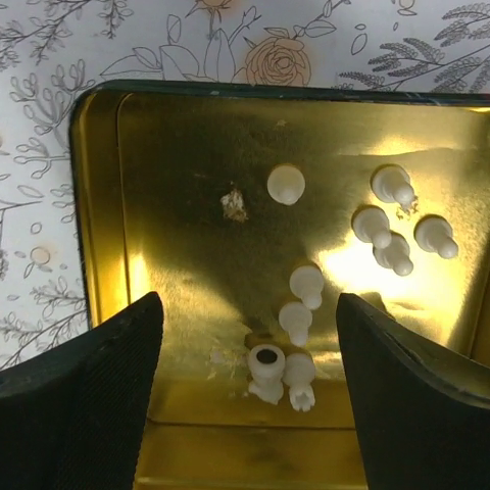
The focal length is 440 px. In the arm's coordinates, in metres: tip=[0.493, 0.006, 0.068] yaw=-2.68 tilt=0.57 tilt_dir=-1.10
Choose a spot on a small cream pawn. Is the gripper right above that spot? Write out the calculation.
Small cream pawn: pixel (434, 232)
Spot straight below the gripper: (253, 253)
Error right in the image ≈ 0.079 m
Error up in the image ≈ 0.012 m
Image right, in the arm's axes = (cos(yaw), sin(yaw)) = (cos(-2.68), sin(-2.68)) = (-0.895, -0.445)
Image up, in the arm's axes = (-sin(yaw), cos(yaw)) = (0.445, -0.895)
Move = error right * image right + error up * image up = 0.079 * (-0.895, -0.445) + 0.012 * (0.445, -0.895) = (-0.065, -0.046) m
Target = tip + move = (0.493, 0.006) + (-0.065, -0.046) = (0.428, -0.040) m
Length of the move = sqrt((-0.065)^2 + (-0.046)^2) = 0.080 m
Lined up (within 0.02 m)? 0.080 >= 0.02, so no
